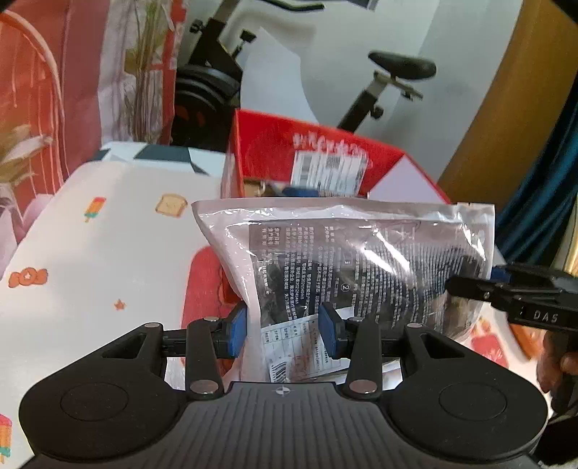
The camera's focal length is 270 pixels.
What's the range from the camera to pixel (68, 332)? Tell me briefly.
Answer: Roughly 195 millimetres from the viewpoint.
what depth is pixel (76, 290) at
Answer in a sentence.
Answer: That's 228 millimetres.
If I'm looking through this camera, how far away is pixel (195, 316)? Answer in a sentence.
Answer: The depth is 261 millimetres.
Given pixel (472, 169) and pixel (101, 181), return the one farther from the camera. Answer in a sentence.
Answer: Pixel (472, 169) is deeper.
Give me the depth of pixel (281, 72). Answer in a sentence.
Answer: I'd estimate 853 millimetres.
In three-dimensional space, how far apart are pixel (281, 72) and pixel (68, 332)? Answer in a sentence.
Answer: That's roughly 998 millimetres.
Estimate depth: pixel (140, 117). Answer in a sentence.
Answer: It's about 543 millimetres away.
